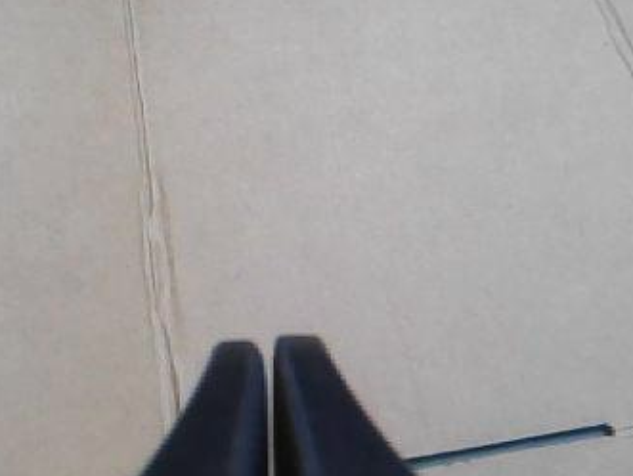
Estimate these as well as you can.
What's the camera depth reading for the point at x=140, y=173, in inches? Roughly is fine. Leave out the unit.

12

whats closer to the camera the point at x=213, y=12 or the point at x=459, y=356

point at x=459, y=356

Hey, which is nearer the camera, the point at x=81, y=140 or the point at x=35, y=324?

point at x=35, y=324

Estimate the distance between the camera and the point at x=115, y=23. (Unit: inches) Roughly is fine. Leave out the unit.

14

